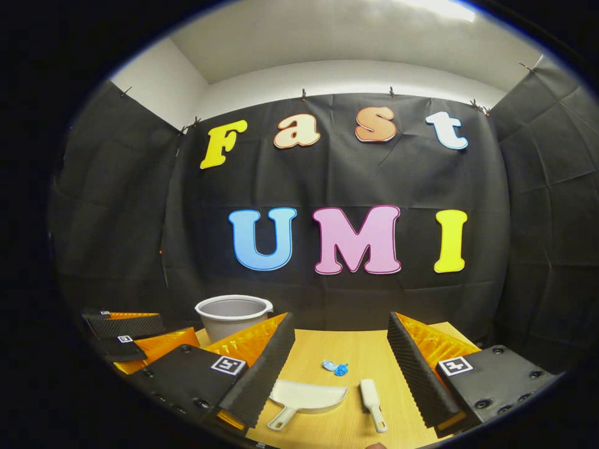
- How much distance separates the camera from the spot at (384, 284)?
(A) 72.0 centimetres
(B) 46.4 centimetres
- (A) 72.0 centimetres
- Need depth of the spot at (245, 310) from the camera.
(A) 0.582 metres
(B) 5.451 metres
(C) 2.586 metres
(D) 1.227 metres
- (A) 0.582 metres
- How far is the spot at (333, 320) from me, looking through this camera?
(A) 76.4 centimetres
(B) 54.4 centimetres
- (A) 76.4 centimetres
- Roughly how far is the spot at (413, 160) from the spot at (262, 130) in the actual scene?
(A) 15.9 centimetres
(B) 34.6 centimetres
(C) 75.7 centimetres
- (C) 75.7 centimetres
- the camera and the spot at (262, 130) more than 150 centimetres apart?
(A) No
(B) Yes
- (A) No
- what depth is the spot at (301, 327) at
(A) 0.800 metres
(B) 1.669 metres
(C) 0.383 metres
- (A) 0.800 metres
